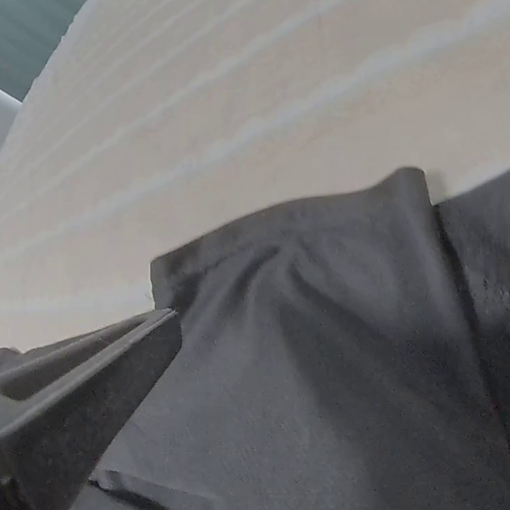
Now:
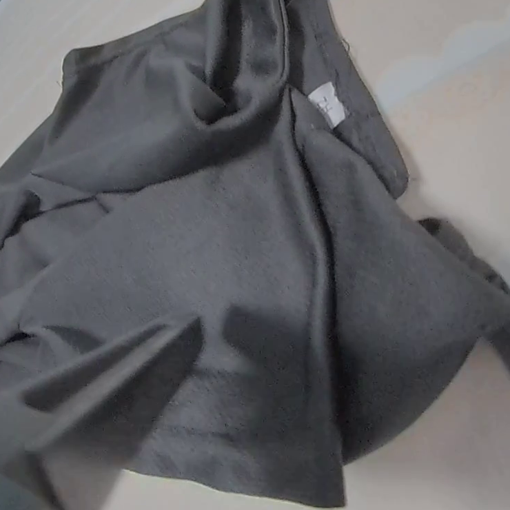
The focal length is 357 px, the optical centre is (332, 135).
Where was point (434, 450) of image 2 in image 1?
out of view
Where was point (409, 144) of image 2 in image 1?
out of view
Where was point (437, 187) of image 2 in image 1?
out of view
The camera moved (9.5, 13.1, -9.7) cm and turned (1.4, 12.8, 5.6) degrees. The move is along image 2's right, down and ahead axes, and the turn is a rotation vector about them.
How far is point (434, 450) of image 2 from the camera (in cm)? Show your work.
Same point in image 1: out of view, so can't triangulate
Estimated depth ≈ 7.0 cm
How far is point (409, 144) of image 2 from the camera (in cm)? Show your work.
Same point in image 1: out of view, so can't triangulate
Estimated depth ≈ 11.6 cm
